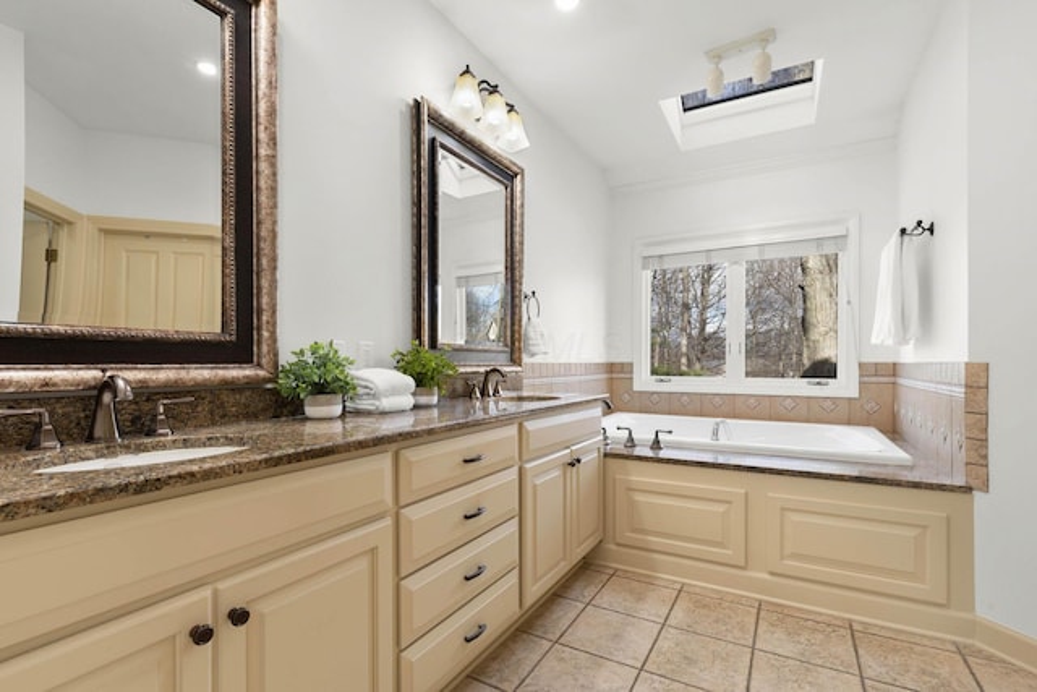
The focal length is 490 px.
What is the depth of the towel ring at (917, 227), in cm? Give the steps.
Edges: (899, 229), (934, 229)
Physical size ≈ 17.7 cm
Size in pixels = 934 - 899 = 35 px
Depth = focal length · physical size / size in pixels = 490 · 17.7 / 35 = 247.8 cm
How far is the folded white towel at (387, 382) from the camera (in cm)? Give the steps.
Edges: (354, 382), (414, 382)
Physical size ≈ 20.0 cm
Size in pixels = 414 - 354 = 60 px
Depth = focal length · physical size / size in pixels = 490 · 20.0 / 60 = 163.3 cm
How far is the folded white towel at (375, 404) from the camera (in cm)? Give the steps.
Edges: (345, 404), (414, 403)
Physical size ≈ 22.7 cm
Size in pixels = √((414 - 345)² + (404 - 403)²) = 69 px
Depth = focal length · physical size / size in pixels = 490 · 22.7 / 69 = 161.2 cm
